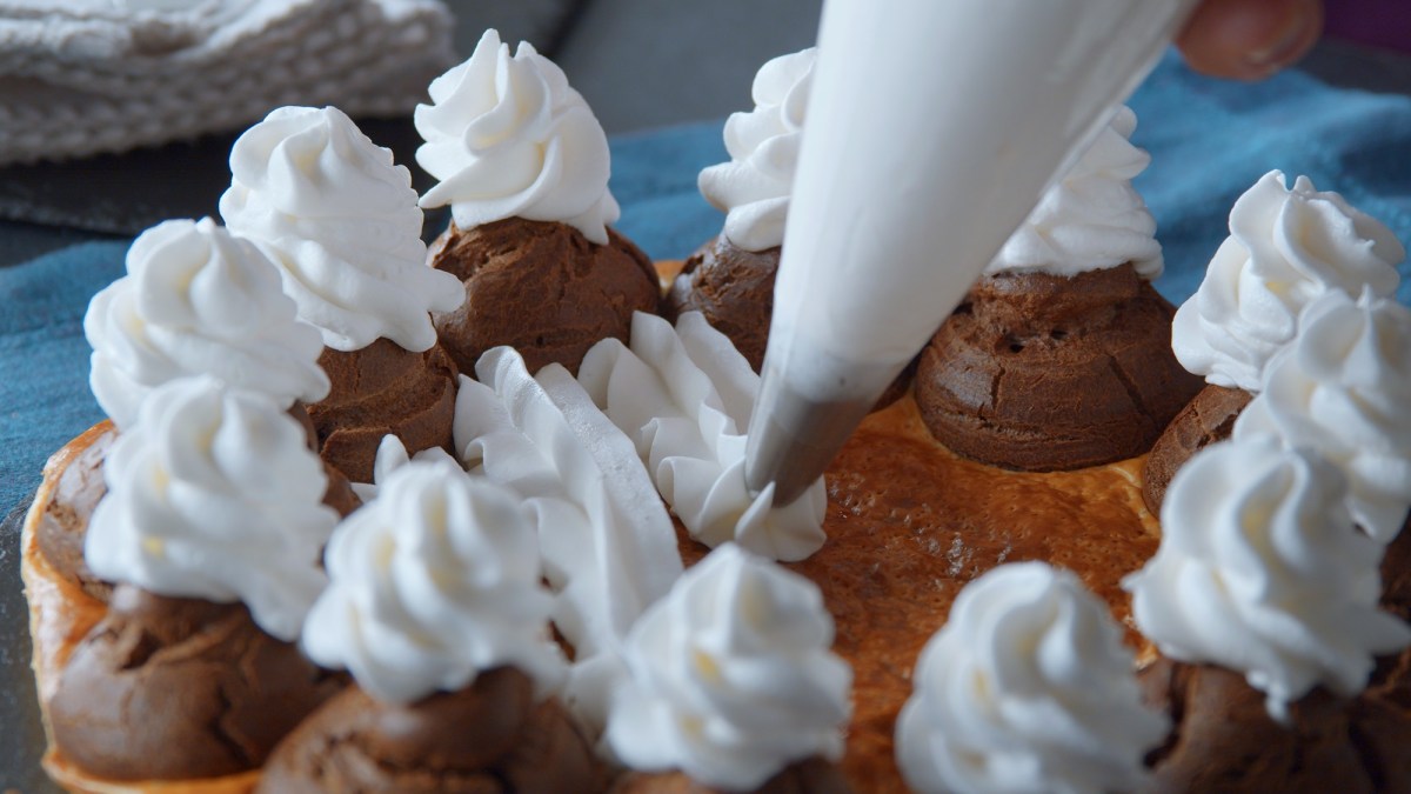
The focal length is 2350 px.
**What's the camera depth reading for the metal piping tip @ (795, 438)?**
Maybe 37.6 centimeters.

